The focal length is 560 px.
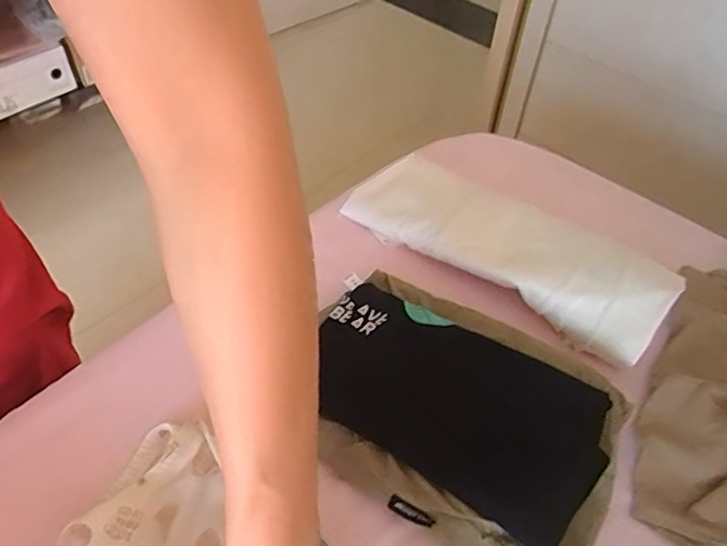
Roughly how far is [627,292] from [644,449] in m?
0.139

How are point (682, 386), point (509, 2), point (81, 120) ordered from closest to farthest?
point (682, 386) < point (509, 2) < point (81, 120)

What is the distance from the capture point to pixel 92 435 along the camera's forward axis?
18.69 inches

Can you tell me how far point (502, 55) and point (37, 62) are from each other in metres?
1.005

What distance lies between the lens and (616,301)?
51.6 cm

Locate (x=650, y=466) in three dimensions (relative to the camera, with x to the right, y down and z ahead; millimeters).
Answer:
(237, 160, 464)

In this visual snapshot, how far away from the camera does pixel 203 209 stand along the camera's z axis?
0.785 feet

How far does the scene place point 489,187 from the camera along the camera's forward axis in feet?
2.194

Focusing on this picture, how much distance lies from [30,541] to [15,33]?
3.911ft

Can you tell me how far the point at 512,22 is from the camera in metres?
1.133

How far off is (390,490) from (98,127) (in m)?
1.426

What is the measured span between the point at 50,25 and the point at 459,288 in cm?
116.0

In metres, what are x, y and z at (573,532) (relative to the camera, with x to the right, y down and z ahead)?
(0.157, 0.194, 0.422)

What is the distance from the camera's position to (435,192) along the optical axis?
2.088 feet

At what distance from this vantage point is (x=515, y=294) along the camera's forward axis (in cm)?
55.6

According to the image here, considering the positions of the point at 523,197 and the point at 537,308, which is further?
the point at 523,197

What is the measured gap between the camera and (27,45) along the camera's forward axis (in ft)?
3.999

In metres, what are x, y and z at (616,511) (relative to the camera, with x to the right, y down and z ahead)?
(0.203, 0.192, 0.453)

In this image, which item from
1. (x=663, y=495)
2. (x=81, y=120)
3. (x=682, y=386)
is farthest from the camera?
(x=81, y=120)

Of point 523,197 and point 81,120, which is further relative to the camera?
point 81,120

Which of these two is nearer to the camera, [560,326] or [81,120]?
[560,326]

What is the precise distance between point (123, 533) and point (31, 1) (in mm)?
1273

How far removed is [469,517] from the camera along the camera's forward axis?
0.407 meters
